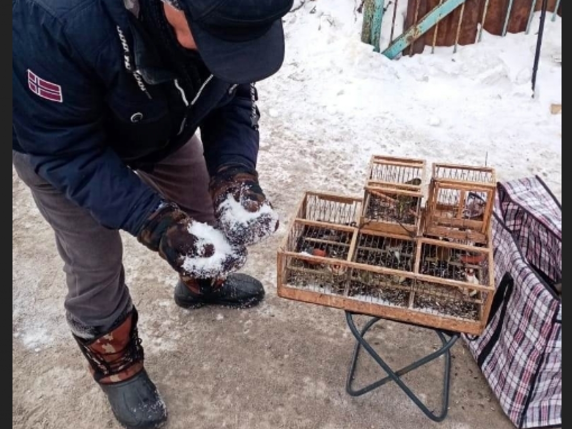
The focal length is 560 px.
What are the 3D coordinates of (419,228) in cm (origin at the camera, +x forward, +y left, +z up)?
(226, -54, -6)

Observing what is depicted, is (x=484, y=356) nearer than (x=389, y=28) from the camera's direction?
Yes

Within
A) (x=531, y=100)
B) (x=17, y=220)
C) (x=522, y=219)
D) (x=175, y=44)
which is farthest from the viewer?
(x=531, y=100)

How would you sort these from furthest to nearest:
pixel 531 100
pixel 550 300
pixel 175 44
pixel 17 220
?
pixel 531 100
pixel 17 220
pixel 550 300
pixel 175 44

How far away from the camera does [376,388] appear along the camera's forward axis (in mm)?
2643

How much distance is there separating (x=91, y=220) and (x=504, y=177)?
121 inches

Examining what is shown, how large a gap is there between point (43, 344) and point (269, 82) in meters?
3.27

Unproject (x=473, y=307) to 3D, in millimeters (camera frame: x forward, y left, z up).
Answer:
(2084, -699, -347)

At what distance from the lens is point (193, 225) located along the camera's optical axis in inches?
80.7

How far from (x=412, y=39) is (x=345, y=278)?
3760 millimetres

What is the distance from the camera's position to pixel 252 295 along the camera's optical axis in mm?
3077

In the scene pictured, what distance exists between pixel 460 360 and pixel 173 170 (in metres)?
1.66

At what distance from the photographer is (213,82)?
2.05m

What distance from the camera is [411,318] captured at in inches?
80.5

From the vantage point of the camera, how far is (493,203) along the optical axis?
7.22 ft

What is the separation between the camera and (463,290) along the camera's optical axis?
2.06 m

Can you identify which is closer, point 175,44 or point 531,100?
point 175,44

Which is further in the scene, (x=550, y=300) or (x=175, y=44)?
(x=550, y=300)

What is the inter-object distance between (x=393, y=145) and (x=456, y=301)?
2534mm

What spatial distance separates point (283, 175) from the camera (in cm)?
413

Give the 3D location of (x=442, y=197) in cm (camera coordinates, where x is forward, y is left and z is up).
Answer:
(268, -75, 8)

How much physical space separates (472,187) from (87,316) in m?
1.62

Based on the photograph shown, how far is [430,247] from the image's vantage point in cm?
229
